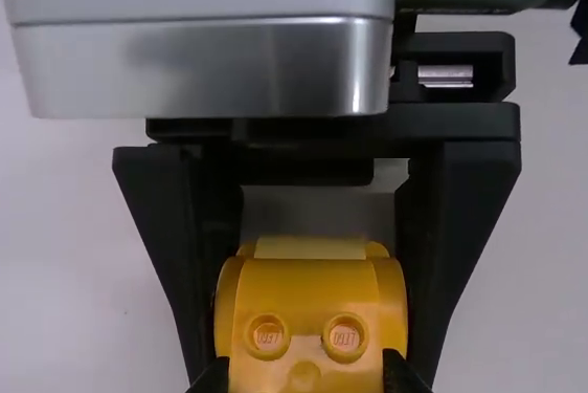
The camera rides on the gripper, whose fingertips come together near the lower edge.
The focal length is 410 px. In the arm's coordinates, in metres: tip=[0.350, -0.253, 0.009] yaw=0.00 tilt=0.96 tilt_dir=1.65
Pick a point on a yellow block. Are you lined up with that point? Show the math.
Yellow block: pixel (307, 325)
Where the gripper would land, going straight down: (305, 377)
Error right in the picture ≈ 0.001 m
Error up in the picture ≈ 0.009 m
Picture right, in the arm's axes = (cos(yaw), sin(yaw)) = (cos(0.00), sin(0.00)) = (1.000, 0.000)
Picture up, in the arm's axes = (-sin(yaw), cos(yaw)) = (0.000, 1.000)
Move = error right * picture right + error up * picture up = 0.001 * (1.000, 0.000) + 0.009 * (0.000, 1.000) = (0.001, 0.009) m
New position = tip + move = (0.350, -0.253) + (0.001, 0.009) = (0.351, -0.244) m
Distance to move = sqrt(0.001^2 + 0.009^2) = 0.009 m
Lined up (within 0.02 m)? 0.009 < 0.02, so yes
